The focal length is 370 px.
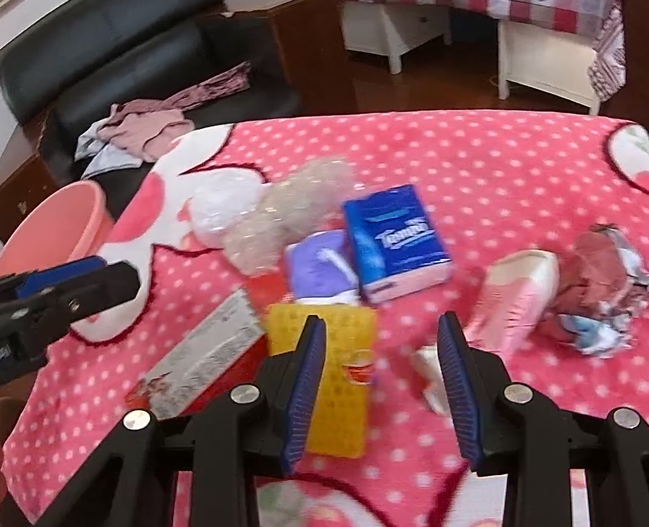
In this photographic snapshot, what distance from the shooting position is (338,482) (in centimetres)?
16.9

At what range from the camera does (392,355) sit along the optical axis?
20.8cm

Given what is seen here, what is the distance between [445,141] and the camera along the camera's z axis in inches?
11.58

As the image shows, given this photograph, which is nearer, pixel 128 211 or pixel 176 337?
pixel 176 337

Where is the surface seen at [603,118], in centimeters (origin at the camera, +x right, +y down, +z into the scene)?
(25.7, -13.2, 25.6)

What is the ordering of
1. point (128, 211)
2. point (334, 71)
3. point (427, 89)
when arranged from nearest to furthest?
point (128, 211), point (334, 71), point (427, 89)

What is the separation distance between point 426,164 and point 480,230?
3.23 inches

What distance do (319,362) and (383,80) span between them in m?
1.563

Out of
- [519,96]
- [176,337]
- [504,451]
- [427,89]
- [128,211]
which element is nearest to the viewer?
[504,451]

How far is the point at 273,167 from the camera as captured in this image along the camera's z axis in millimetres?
345

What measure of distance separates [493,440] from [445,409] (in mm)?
118

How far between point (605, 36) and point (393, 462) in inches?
42.87

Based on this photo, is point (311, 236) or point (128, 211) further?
point (128, 211)

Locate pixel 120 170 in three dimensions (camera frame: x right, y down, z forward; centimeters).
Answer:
(-46.5, -19.1, 72.8)

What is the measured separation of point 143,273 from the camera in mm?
305

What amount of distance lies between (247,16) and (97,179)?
511mm

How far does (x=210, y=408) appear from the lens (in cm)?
7.8

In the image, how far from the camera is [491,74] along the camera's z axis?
128.6 cm

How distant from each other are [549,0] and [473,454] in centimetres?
116.9

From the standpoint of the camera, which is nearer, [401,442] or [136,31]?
[401,442]

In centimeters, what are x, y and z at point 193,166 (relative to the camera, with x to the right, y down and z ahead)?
(-14.4, -10.1, 37.5)

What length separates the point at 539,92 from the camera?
110.9 cm

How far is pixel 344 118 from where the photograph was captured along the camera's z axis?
13.41 inches
